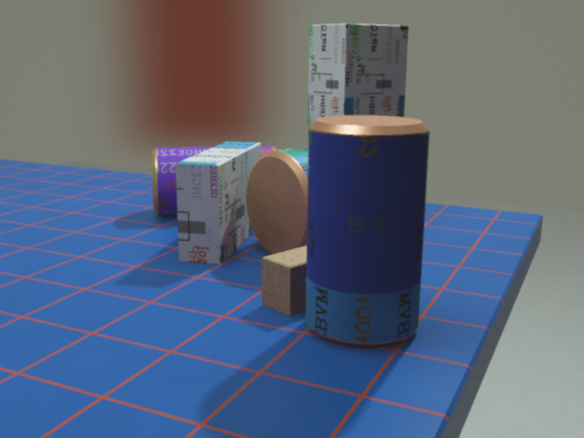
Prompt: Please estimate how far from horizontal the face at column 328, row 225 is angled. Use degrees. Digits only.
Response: 90

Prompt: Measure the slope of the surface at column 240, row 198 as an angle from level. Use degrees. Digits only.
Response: 90

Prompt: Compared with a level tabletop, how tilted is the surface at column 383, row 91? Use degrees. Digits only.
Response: 90

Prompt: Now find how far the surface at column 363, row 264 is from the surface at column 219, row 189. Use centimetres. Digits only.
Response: 17.5

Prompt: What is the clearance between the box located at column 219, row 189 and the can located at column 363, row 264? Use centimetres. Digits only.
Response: 11.7

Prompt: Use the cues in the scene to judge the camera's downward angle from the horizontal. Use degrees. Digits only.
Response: 14

